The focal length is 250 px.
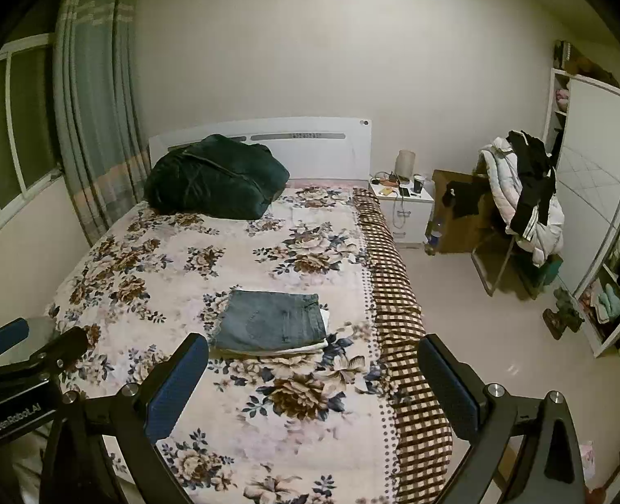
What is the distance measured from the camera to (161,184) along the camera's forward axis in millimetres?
1372

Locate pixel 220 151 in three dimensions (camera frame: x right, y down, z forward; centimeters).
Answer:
(-58.9, -67.1, 150.5)

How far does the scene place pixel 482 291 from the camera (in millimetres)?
1624

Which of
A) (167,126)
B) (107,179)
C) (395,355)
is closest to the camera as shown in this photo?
(395,355)

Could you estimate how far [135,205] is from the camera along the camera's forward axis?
5.874 feet

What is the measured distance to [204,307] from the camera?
0.87 meters

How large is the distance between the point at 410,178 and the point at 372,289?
142.0cm

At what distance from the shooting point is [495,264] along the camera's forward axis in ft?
5.96

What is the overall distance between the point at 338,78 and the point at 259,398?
1.98 m

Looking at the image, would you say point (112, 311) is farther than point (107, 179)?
No

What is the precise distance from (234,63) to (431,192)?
1.89 m

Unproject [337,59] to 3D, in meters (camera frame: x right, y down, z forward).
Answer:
(0.199, -1.426, 1.450)

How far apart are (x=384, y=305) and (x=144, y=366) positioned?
882mm

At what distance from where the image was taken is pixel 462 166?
6.304 ft

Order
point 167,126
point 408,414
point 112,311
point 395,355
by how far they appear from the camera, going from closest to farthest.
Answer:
point 408,414
point 395,355
point 112,311
point 167,126

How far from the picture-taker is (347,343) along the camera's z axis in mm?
754

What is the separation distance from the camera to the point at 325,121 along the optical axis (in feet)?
5.70

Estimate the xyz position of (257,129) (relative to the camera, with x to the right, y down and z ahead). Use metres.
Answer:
(-0.409, -0.956, 1.772)

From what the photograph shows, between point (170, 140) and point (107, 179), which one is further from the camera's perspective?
point (170, 140)

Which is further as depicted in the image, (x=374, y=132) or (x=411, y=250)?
(x=411, y=250)

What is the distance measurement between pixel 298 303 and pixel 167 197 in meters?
1.15

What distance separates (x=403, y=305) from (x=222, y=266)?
77.3 cm

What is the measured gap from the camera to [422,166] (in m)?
1.96
